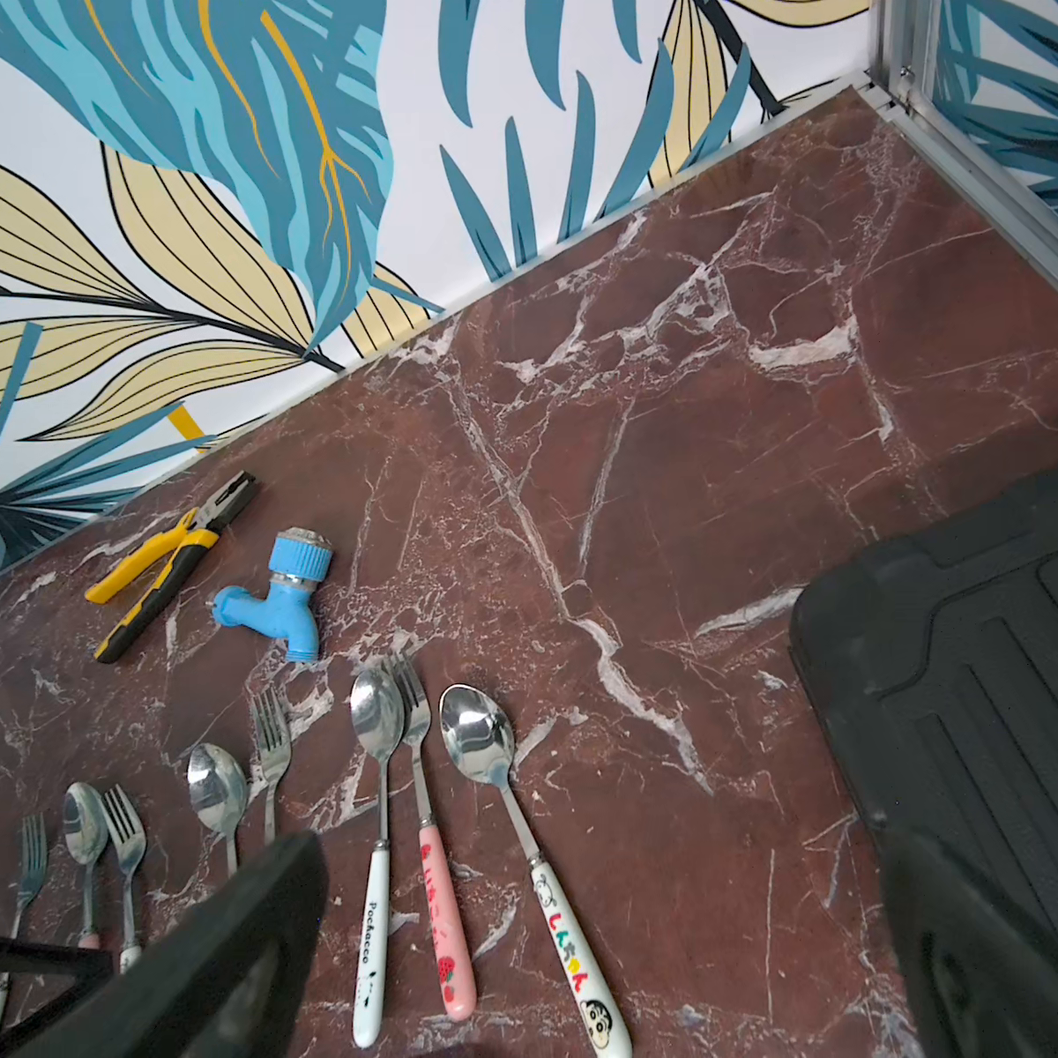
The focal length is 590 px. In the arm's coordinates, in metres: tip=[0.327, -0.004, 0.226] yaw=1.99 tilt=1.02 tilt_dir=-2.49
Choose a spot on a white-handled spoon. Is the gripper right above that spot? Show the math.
White-handled spoon: at (369, 933)
Going straight down, the gripper lands at: (768, 874)
Error right in the image ≈ -0.204 m
Error up in the image ≈ -0.026 m
Image right, in the arm's axes = (cos(yaw), sin(yaw)) = (cos(1.99), sin(1.99)) = (-0.407, 0.913)
Image up, in the arm's axes = (-sin(yaw), cos(yaw)) = (-0.913, -0.407)
Move = error right × image right + error up × image up = -0.204 × (-0.407, 0.913) + (-0.026) × (-0.913, -0.407) = (0.107, -0.176) m
New position = tip + move = (0.327, -0.004) + (0.107, -0.176) = (0.434, -0.180) m
Length of the move = √(0.107² + (-0.176)²) = 0.206 m
Lined up (within 0.02 m)? 0.206 ≥ 0.02, so no
